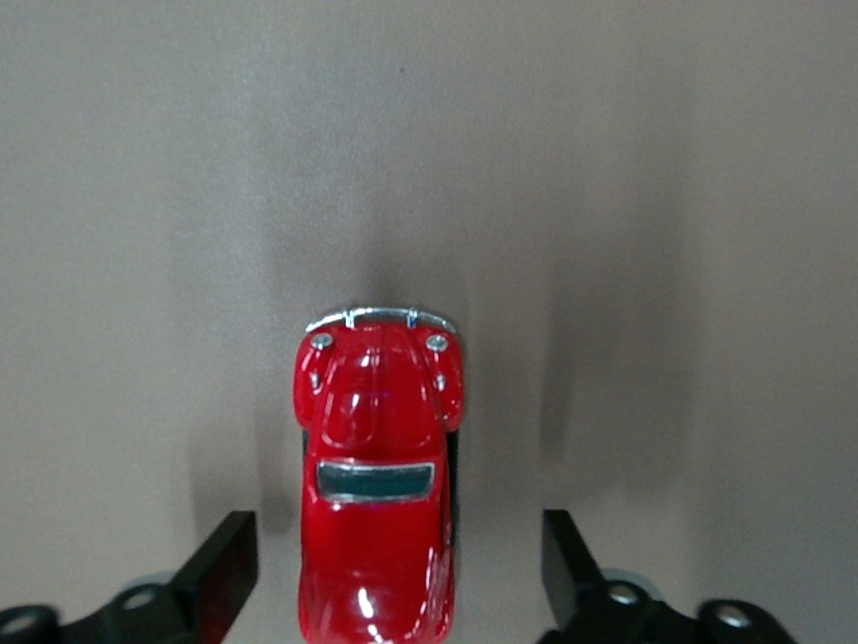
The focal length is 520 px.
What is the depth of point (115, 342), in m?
0.14
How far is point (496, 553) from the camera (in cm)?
16.1
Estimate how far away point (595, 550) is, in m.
0.16
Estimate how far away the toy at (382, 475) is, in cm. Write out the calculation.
Real size ≈ 3.8 cm
Edges: (303, 475), (453, 475)
Size in the image = 453 - 303 = 150 px
Distance from the camera = focal length · real size / size in the image = 520 · 3.8 / 150 = 13.2 cm
